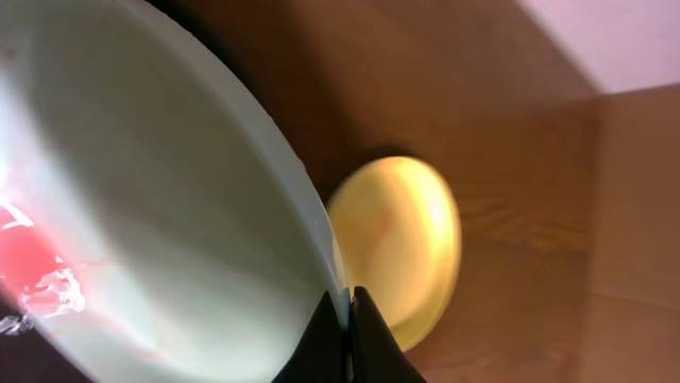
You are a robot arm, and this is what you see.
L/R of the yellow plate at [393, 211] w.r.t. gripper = right
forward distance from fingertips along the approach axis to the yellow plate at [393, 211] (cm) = 22.5
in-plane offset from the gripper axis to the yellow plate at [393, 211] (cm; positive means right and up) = (5.3, -8.6)
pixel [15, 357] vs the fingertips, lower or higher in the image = lower
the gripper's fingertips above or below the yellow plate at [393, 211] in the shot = below
